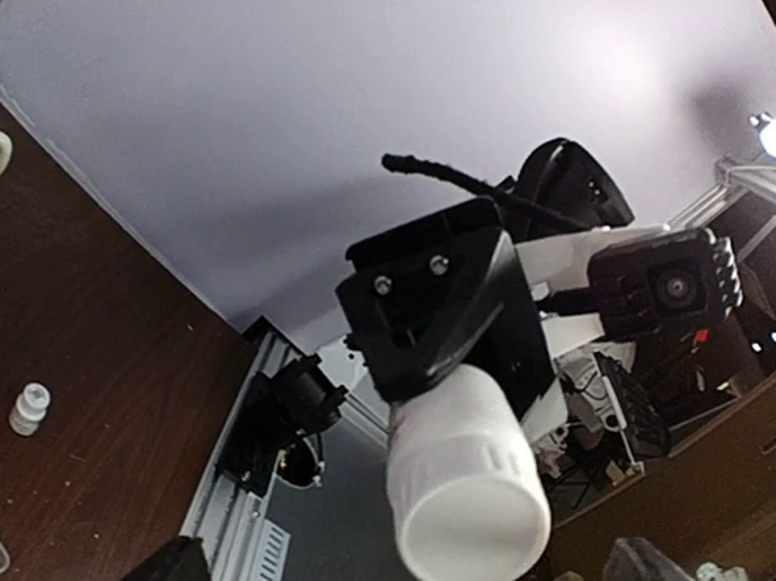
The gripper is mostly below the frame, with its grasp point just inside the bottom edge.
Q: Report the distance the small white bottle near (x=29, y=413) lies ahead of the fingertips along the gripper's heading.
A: 23.7 centimeters
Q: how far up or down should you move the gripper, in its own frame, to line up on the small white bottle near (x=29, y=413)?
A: 16.0 centimeters down
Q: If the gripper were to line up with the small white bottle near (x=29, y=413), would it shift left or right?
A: left
